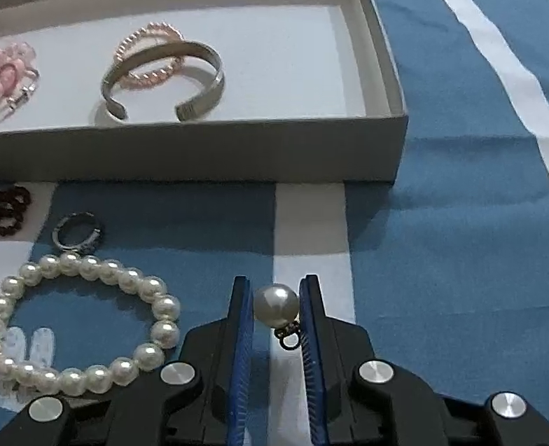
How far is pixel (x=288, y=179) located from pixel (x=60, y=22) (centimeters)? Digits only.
27
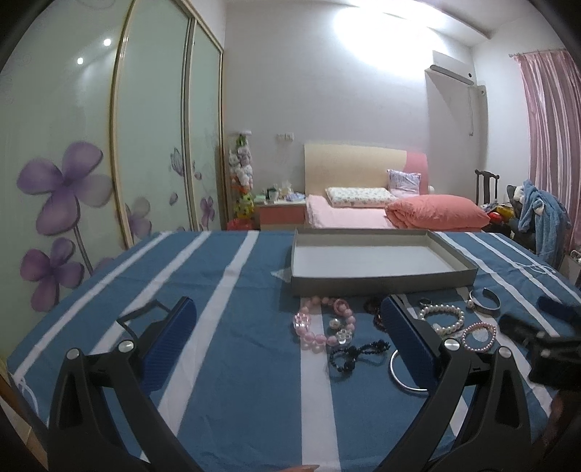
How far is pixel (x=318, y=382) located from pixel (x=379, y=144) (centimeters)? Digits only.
253
